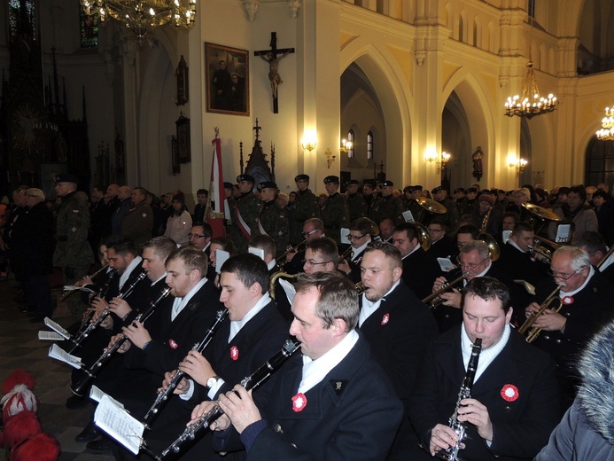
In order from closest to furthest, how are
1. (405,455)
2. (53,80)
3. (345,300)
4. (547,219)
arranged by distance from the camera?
(345,300)
(405,455)
(547,219)
(53,80)

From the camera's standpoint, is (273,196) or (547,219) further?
(273,196)

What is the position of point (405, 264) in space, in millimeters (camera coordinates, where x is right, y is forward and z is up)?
(1022, 5516, -355)

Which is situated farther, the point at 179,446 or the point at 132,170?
the point at 132,170

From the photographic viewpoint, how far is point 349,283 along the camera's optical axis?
2389 mm

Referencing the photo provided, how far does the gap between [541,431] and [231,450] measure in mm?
1457

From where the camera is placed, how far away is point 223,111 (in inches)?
499

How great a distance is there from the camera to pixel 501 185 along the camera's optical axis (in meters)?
21.7

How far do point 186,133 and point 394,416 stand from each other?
37.1ft

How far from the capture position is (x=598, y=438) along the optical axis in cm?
138

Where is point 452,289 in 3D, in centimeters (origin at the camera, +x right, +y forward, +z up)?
(124, 451, -50)

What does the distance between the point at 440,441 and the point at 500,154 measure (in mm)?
21026

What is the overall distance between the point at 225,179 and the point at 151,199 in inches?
75.2

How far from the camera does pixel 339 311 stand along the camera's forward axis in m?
2.22

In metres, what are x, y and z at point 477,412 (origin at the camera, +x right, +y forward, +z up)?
(0.74, 2.30, -0.79)

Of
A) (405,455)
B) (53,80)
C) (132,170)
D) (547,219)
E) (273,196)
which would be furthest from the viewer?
(53,80)

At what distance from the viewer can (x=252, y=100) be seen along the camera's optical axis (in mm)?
13500

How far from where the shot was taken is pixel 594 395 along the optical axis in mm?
1287

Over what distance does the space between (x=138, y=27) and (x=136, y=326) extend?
18.3 ft

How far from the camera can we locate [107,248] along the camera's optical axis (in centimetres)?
504

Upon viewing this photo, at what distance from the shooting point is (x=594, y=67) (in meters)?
27.8

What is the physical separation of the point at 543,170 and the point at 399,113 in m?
11.9

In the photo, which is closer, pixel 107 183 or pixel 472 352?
pixel 472 352
